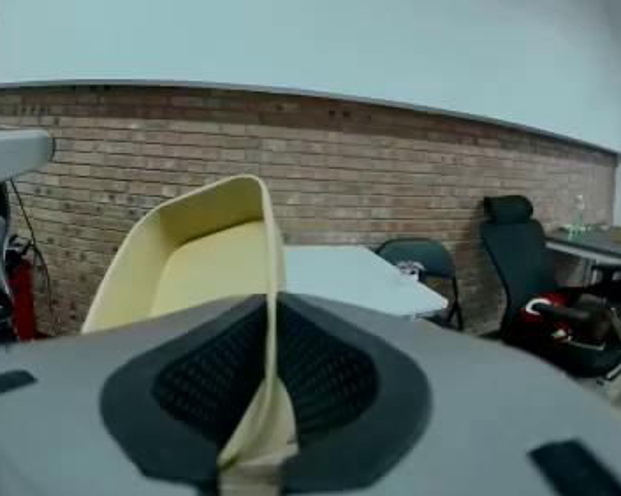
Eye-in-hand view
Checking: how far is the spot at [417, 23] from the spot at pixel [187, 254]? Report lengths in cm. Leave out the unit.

139.3

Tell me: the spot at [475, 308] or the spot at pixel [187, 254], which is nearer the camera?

spot at pixel [187, 254]

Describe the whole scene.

A gripper with dark, textured fingers has hold of the edge of a pale yellow bin or tray in an indoor room. Behind it are a white table, a dark folding chair, and a black office chair next to a desk with a bottle on it. The back wall is brick below and plain and pale above.

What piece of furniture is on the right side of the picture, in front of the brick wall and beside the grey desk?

A black office chair with a headrest

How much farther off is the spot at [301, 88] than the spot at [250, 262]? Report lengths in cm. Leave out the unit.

73.0

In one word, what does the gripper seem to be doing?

Holding

